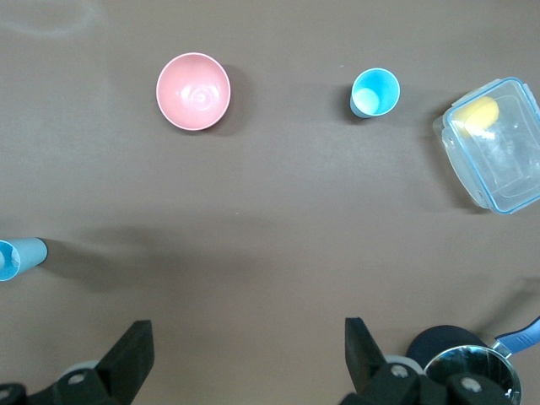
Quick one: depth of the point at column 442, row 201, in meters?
0.608 m
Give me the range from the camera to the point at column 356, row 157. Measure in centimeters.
61.1 cm
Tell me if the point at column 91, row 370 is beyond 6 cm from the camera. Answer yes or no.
yes
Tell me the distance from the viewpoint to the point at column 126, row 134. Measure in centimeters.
63.4 cm
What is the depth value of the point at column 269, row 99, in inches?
24.0 in
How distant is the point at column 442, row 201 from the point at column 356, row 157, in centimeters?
18.1 cm
